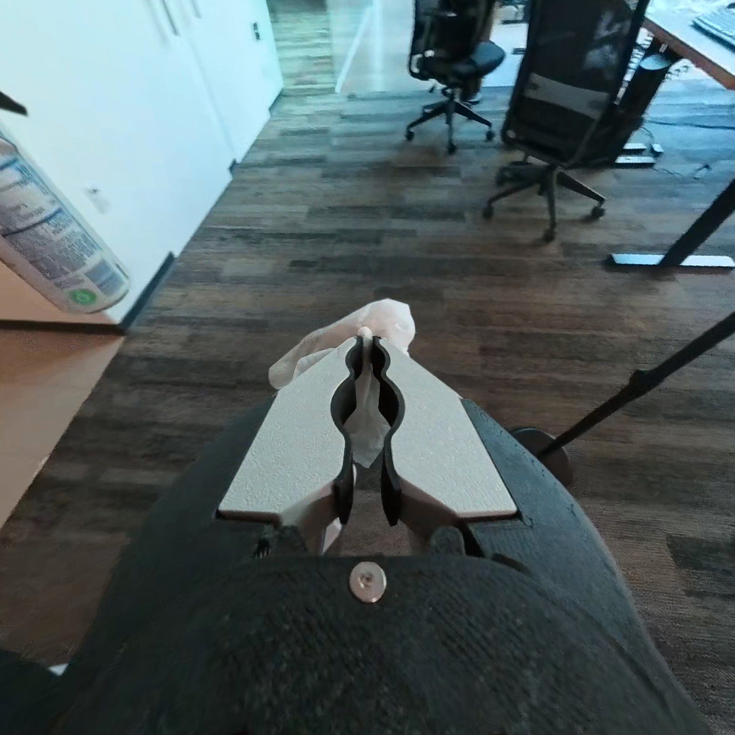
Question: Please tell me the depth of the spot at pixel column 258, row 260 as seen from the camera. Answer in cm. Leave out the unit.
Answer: 180.2

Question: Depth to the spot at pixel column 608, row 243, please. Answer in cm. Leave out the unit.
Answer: 171.4

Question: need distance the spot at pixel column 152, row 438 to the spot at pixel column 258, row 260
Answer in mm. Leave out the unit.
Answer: 1092

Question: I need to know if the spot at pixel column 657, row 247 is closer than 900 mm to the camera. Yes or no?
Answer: no

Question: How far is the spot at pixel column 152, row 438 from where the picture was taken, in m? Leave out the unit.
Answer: 1.236

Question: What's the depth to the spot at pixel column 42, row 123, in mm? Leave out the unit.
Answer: 1134

